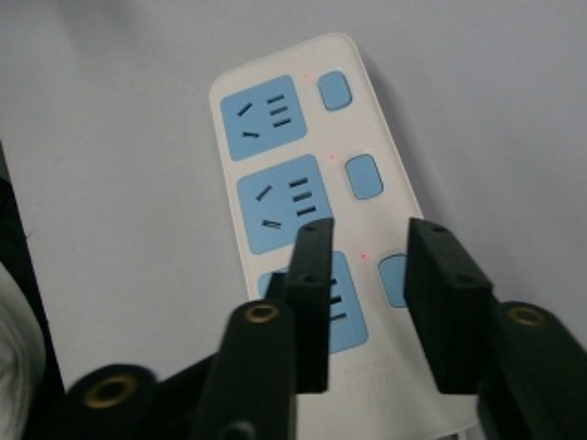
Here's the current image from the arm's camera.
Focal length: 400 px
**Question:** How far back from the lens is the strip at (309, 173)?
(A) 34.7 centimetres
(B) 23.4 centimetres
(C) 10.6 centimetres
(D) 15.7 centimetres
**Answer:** (D) 15.7 centimetres

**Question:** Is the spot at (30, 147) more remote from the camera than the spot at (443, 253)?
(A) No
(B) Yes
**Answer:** (B) Yes

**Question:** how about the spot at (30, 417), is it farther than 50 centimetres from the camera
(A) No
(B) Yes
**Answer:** (A) No

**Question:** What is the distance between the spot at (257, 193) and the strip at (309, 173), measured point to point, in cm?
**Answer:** 2.2 centimetres

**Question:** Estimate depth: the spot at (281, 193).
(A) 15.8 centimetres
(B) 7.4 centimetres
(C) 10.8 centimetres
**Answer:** (A) 15.8 centimetres

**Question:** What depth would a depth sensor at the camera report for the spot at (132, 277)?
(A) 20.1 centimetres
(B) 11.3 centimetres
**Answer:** (A) 20.1 centimetres

